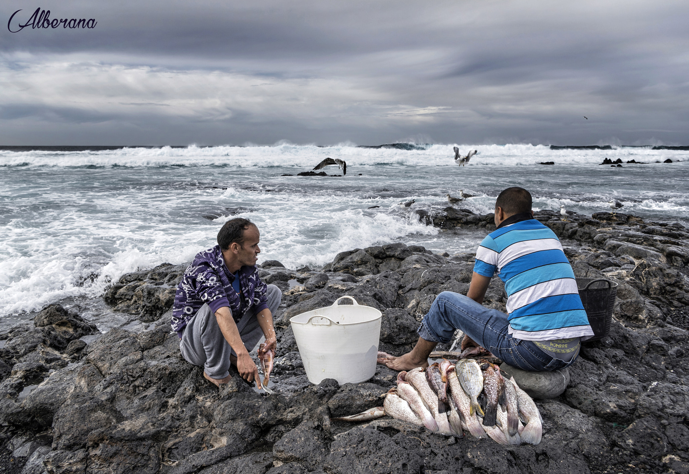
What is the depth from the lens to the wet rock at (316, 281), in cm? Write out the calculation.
Opposite edges: (306, 288), (327, 275)
Physical size parallel to the image plane ≈ 31.8 cm
Apparent size = √((327 - 306)² + (288 - 275)²) = 25 px
Focal length ≈ 430 px
Depth = focal length · physical size / apparent size = 430 · 31.8 / 25 = 547.0 cm
